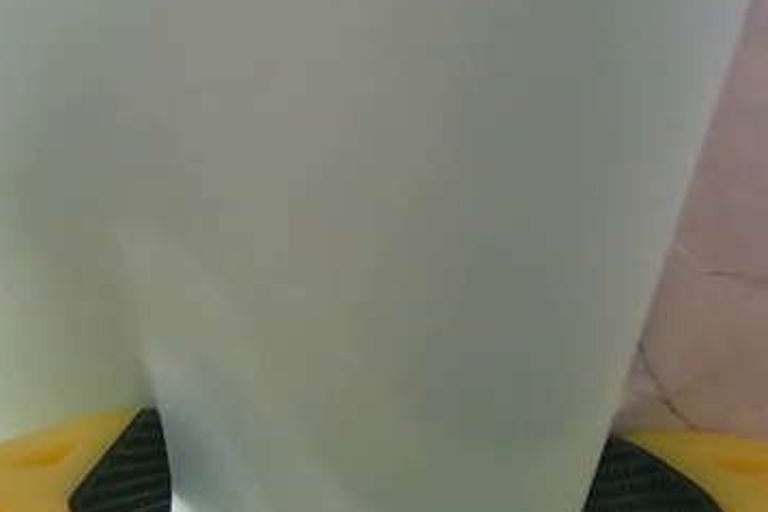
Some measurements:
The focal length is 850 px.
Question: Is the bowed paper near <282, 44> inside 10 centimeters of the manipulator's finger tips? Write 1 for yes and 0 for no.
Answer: 1

